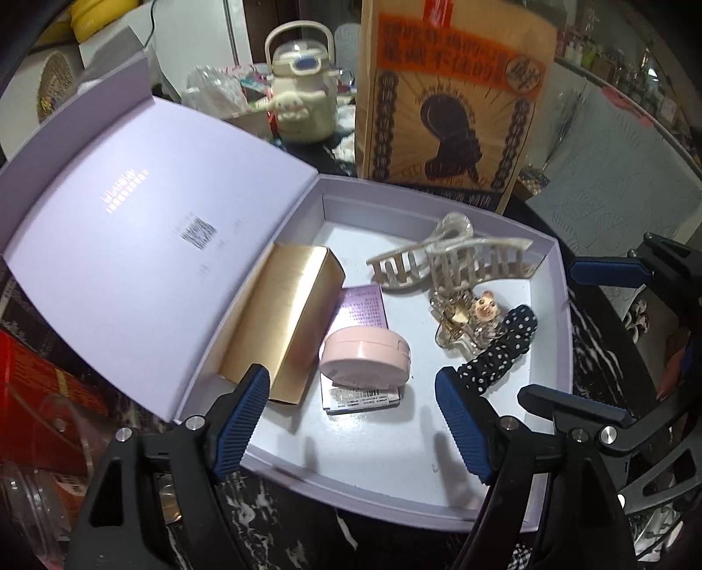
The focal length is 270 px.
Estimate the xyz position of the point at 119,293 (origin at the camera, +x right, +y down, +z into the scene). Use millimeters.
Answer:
(-141, -2, 120)

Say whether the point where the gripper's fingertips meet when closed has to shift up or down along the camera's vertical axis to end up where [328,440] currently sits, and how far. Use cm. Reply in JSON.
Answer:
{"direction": "down", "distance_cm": 6.1}

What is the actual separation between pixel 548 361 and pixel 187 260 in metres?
0.257

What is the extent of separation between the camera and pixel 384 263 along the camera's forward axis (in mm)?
216

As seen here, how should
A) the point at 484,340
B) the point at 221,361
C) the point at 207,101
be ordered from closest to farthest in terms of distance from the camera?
the point at 221,361 → the point at 484,340 → the point at 207,101

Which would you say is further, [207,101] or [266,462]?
[207,101]

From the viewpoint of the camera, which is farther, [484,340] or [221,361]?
[484,340]

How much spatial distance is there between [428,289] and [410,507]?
0.166m

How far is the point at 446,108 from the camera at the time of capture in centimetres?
15.9

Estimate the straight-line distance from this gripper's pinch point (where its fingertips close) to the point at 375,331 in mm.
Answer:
22

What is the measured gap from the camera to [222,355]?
154 millimetres

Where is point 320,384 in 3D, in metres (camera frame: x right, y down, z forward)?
(-0.019, 0.057, 0.169)

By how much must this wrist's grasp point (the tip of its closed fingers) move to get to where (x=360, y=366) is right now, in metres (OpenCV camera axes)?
(0.006, 0.001, 0.004)

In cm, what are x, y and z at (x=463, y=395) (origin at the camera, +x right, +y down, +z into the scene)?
(4.2, 3.7, 9.0)

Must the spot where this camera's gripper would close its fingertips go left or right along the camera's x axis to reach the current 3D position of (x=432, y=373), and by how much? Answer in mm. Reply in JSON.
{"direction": "right", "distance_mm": 60}

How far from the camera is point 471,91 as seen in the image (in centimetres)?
14.3

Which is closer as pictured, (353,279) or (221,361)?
(221,361)

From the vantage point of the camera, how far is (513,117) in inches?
6.04

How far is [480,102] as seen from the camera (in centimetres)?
14.9

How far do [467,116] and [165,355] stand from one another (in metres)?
0.267

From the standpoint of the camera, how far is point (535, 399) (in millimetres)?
90

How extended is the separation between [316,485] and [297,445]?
0.045 m

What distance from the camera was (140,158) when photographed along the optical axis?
14.6cm

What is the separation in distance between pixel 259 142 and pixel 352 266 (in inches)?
5.53

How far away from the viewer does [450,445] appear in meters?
0.156

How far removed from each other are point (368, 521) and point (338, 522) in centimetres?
2.0

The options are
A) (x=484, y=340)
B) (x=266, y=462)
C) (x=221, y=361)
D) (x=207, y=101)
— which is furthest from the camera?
(x=207, y=101)
